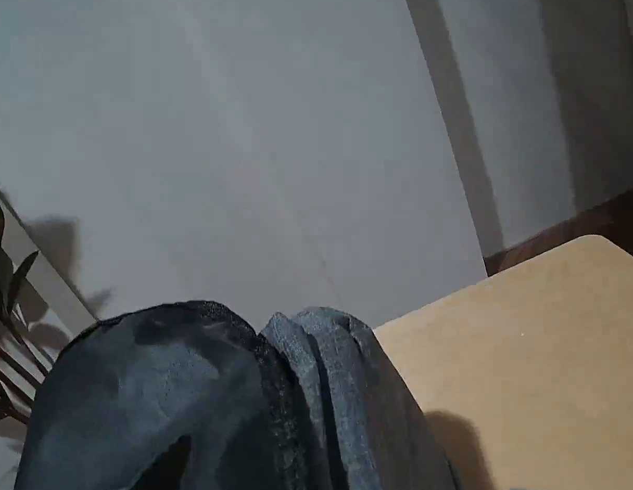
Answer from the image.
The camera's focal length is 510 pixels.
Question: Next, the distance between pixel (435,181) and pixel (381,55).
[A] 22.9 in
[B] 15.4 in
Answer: [B] 15.4 in

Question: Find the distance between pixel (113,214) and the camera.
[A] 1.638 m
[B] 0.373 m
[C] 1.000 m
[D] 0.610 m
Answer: [A] 1.638 m

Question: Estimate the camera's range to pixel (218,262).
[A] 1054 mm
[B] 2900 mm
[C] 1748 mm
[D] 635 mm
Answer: [C] 1748 mm

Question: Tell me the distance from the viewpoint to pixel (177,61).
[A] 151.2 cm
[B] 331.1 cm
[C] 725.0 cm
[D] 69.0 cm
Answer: [A] 151.2 cm

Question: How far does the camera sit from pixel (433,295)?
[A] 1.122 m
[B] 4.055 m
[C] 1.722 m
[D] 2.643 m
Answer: [C] 1.722 m

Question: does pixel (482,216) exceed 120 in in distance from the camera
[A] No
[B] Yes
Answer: [A] No

